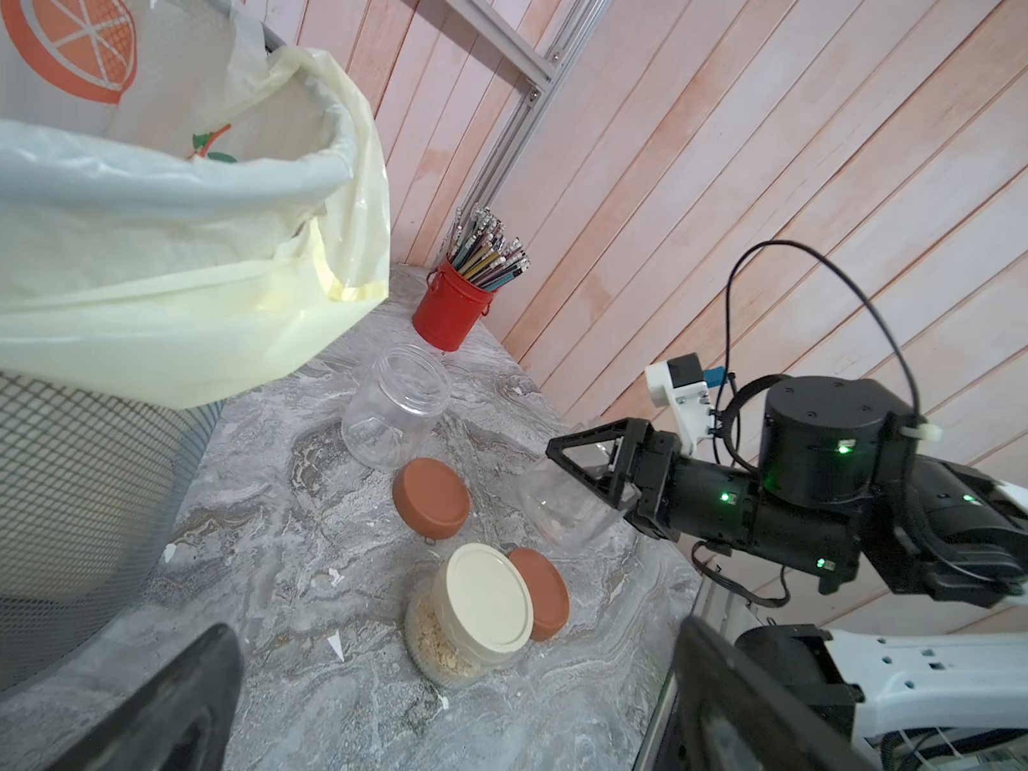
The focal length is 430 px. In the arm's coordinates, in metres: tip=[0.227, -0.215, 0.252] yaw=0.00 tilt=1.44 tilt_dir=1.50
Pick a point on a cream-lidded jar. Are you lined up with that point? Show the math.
Cream-lidded jar: at (475, 615)
Spot straight below the gripper: below the picture
Offset right in the picture: about 0.107 m
Offset up in the picture: about 0.115 m
Picture right, in the arm's axes = (cos(yaw), sin(yaw)) = (cos(0.00), sin(0.00)) = (1.000, 0.000)
Picture up, in the arm's axes = (-sin(yaw), cos(yaw)) = (0.000, 1.000)
Move = offset right * picture right + offset up * picture up = 0.107 * (1.000, 0.000) + 0.115 * (0.000, 1.000) = (0.107, 0.115) m
Target = tip + move = (0.227, -0.215) + (0.107, 0.115) = (0.334, -0.100) m
Distance to move = sqrt(0.107^2 + 0.115^2) = 0.157 m
Lined up (within 0.02 m)? 0.157 >= 0.02, so no
